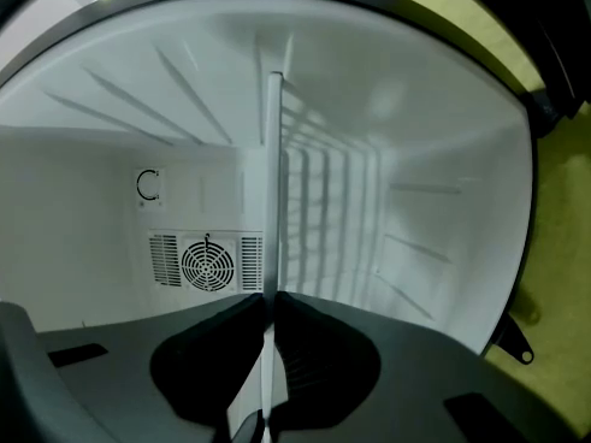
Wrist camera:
Question: narrower than 6 cm, the round fan vent at (x=206, y=260)? Answer in JSON.
Answer: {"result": false}

Question: Find the distance between the round fan vent at (x=206, y=260) and the camera. Report lengths in centimeters. Answer in JSON.
Answer: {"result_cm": 25}

